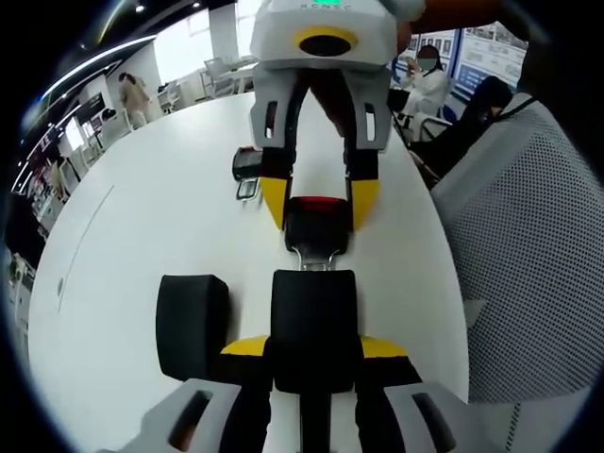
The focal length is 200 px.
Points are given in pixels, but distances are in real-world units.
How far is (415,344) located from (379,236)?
100mm

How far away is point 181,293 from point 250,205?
11.2 centimetres

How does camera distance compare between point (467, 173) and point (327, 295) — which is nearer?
point (327, 295)

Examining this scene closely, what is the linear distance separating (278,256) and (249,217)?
0.05 metres

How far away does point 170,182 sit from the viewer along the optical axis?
22.6 centimetres

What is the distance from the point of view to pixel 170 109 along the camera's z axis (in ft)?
7.68

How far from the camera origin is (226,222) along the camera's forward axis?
7.25 inches

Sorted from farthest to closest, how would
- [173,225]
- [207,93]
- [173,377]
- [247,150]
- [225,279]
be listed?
[207,93], [247,150], [173,225], [225,279], [173,377]

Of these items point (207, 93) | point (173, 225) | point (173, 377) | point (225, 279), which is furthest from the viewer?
point (207, 93)

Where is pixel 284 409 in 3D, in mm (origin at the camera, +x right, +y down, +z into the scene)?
(-16, 111, 94)

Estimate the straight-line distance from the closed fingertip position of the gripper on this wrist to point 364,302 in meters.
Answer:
0.05

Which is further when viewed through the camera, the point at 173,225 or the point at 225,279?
the point at 173,225

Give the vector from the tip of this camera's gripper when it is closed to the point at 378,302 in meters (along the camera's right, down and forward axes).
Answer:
(0.050, -0.010, 0.026)

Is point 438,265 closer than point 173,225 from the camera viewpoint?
Yes

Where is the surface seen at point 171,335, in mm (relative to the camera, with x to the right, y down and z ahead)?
(-94, 65, 100)

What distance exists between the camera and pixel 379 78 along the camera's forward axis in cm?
10.1

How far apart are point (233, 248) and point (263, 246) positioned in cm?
2.8

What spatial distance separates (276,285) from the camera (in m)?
0.11

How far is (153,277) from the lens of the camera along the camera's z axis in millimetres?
149

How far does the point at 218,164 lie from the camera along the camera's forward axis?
24.0cm

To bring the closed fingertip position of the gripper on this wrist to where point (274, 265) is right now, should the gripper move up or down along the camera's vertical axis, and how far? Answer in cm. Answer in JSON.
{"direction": "up", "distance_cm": 3.7}

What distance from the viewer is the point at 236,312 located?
0.14m

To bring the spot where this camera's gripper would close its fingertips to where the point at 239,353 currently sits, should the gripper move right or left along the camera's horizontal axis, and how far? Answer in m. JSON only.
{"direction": "left", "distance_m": 0.038}

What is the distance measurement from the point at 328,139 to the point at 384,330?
0.845ft

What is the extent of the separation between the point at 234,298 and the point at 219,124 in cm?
36.0

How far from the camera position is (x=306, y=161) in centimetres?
23.4

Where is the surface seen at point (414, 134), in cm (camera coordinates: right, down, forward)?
(52.9, -52.8, 80.6)
